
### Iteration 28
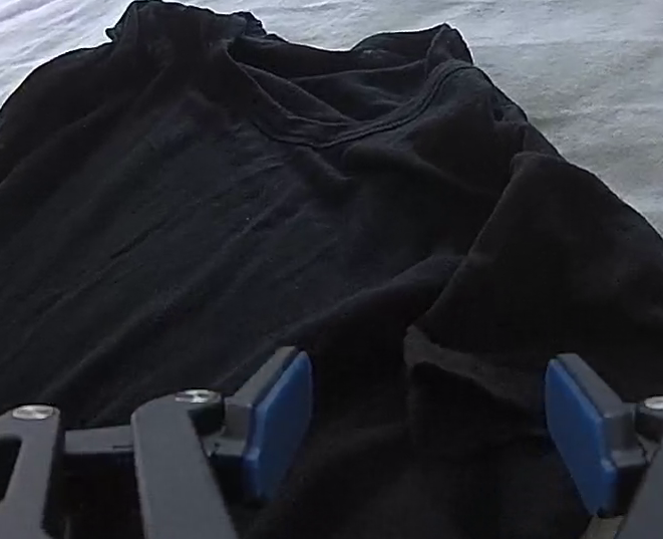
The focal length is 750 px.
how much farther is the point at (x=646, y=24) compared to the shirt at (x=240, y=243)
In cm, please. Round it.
Looks like 6 cm.
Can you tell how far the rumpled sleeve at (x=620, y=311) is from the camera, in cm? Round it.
Its depth is about 21 cm.

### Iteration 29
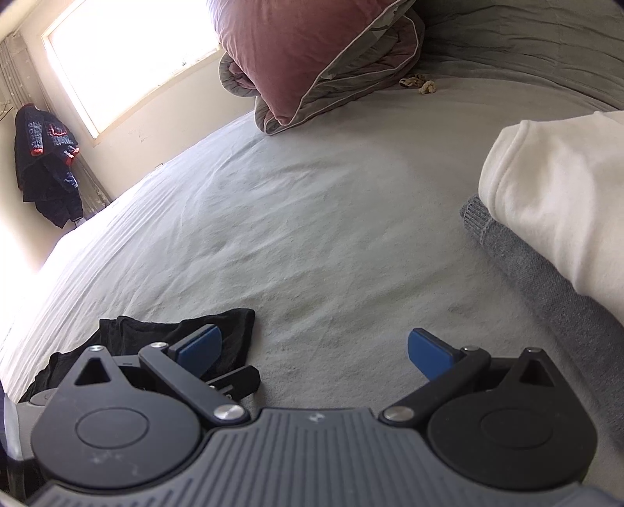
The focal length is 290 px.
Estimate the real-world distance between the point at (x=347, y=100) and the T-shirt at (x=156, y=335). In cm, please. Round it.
Approximately 61 cm.
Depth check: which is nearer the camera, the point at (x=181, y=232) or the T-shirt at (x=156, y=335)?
Should be the T-shirt at (x=156, y=335).
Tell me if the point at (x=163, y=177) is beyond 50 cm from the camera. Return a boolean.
true
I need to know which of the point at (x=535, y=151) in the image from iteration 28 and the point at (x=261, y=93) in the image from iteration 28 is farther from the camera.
The point at (x=261, y=93) in the image from iteration 28, by depth.
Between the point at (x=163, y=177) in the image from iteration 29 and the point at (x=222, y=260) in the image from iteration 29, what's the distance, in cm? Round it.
Roughly 80 cm in a straight line.
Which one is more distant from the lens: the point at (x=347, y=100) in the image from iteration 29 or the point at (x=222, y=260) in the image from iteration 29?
The farther one is the point at (x=347, y=100) in the image from iteration 29.
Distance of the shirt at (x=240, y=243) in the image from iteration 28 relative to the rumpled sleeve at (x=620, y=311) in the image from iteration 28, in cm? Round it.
About 15 cm, straight-line.
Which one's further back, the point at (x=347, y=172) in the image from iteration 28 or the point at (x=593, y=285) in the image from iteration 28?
The more distant is the point at (x=347, y=172) in the image from iteration 28.
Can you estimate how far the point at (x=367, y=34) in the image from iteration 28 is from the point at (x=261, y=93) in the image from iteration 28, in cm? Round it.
The distance is about 8 cm.
